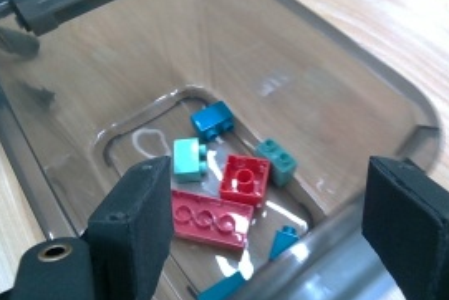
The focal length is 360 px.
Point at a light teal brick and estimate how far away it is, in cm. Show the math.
Location: (188, 159)
Edge pixels: (189, 138), (189, 181)
Apparent span = 181 − 138 = 43 px
True span ≈ 3.4 cm
Distance = focal length × true span / apparent span = 360 × 3.4 / 43 = 28.5 cm
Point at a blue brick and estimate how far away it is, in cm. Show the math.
Location: (212, 118)
Edge pixels: (196, 129), (230, 111)
Apparent span = √((230 − 196)² + (129 − 111)²) = 38 px
True span ≈ 3.2 cm
Distance = focal length × true span / apparent span = 360 × 3.2 / 38 = 30.3 cm
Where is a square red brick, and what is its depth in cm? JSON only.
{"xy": [246, 179], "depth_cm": 26.8}
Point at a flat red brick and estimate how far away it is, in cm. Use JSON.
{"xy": [211, 219], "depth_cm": 25.6}
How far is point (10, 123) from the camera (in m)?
0.163
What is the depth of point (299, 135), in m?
0.265
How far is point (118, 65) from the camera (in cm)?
29.4
